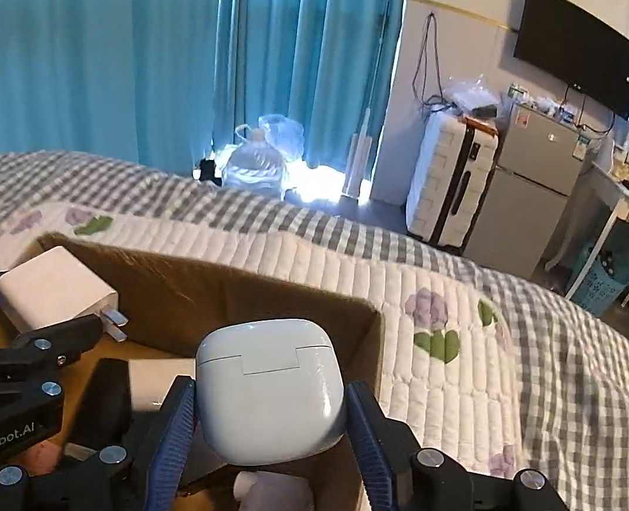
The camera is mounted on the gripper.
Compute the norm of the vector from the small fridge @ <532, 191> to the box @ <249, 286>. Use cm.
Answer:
160.2 centimetres.
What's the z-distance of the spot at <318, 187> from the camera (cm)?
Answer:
209.5 centimetres.
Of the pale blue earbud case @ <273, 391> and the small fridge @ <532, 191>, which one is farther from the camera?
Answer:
The small fridge.
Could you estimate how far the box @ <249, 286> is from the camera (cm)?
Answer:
19.0 centimetres.
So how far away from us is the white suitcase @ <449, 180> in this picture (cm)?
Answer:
146.5 centimetres.
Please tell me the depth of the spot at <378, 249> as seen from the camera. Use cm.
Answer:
38.2 centimetres.
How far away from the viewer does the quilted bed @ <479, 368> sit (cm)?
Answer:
28.3 centimetres.
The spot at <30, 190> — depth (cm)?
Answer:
36.1 centimetres.
